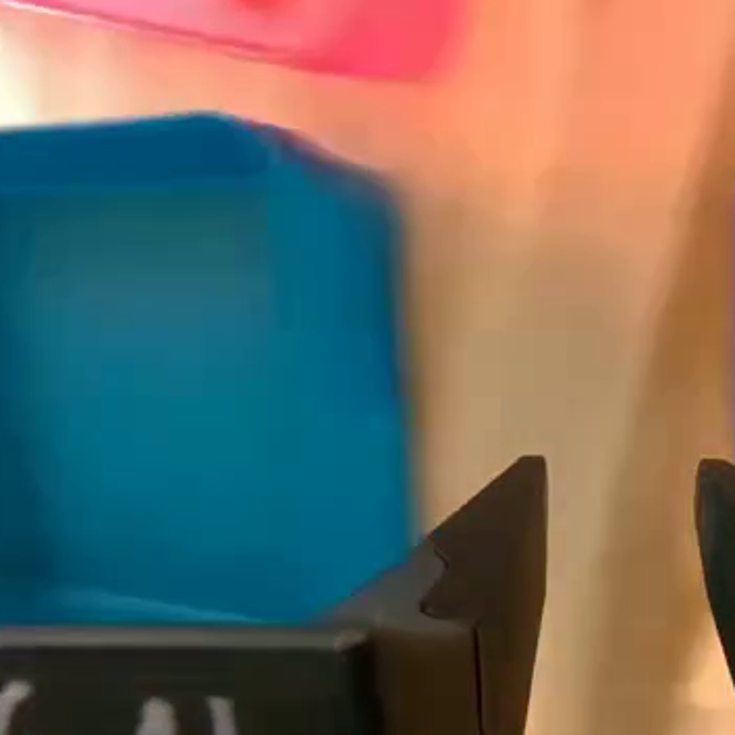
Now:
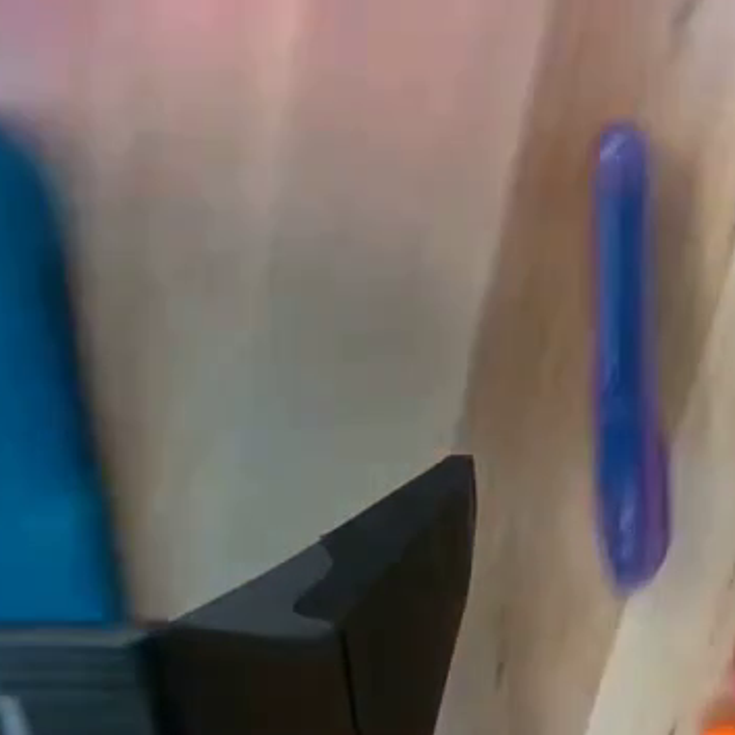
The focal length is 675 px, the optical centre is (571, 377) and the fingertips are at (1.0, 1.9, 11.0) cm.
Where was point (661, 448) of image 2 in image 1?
out of view
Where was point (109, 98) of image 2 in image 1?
[443, 158]
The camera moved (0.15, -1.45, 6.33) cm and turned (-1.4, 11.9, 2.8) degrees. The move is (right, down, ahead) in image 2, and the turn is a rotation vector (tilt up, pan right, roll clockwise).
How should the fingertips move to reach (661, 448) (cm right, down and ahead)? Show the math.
Same point in image 1: out of view, so can't triangulate
Estimated depth ≈ 13.5 cm
Right of the camera = (x - centre x) * depth / focal length = (661 - 571) * 13.5 / 675 = 1.8 cm
Down from the camera = (y - centre y) * depth / focal length = (448 - 377) * 13.5 / 675 = 1.4 cm
Offset = (right, down, depth) - fingertips = (1.8, 1.4, 13.5) - (1.0, 1.9, 11.0) = (0.8, -0.5, 2.5) cm
Is that point where the fingertips would close? no
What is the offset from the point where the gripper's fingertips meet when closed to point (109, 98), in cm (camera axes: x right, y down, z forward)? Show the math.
Same point in image 1: (443, 158)
Lens distortion: small
Corrected for the turn = (443, 158) rotated by (1.4, -11.9, -2.8) degrees = (276, 135)
Parallax in x = 276 - 109 = 167 px
Pixels from centre = 276 - 571 = -295 px
Depth = (focal length * move right - pixels from centre * move ahead) / parallax = (675 * 0.15 - (-295) * 6.33) / 167 = (101.25 - (-1867.35)) / 167 = 1968.6 / 167 = 11.8 cm
Right of the camera ≈ -8.2 cm
Down from the camera ≈ -5.0 cm
Offset = (right, down, depth) - fingertips = (-8.2, -5.0, 11.8) - (1.0, 1.9, 11.0) = (-9.2, -6.9, 0.8) cm
Is that point where the fingertips would close? no
